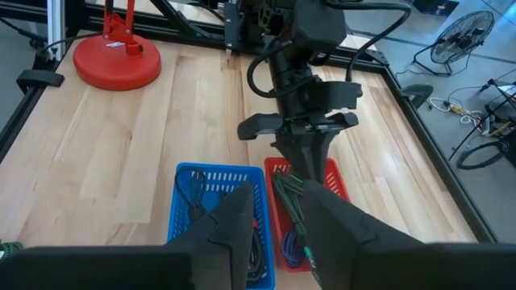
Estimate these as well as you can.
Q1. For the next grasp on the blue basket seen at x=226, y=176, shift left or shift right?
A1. Left

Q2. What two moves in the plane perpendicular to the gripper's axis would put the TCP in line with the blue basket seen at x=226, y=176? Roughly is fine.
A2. 5 cm left, 11 cm down

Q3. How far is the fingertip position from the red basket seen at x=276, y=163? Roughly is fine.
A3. Approximately 27 cm

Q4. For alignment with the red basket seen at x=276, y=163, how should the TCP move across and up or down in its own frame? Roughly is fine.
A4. 2 cm right, 10 cm down

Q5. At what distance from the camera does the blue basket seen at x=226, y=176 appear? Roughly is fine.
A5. Approximately 36 cm

